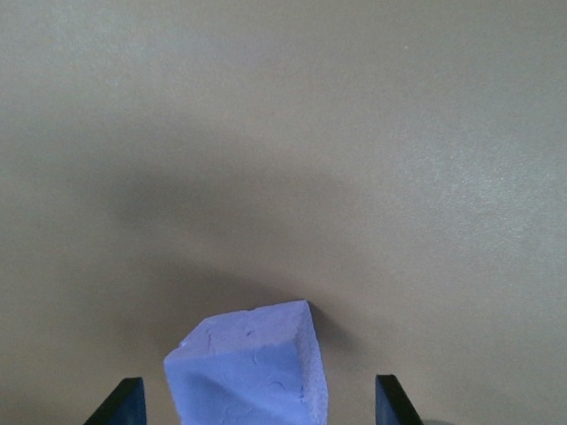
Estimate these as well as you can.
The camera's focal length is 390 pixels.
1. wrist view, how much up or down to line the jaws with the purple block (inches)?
Around 0.3 inches up, I think.
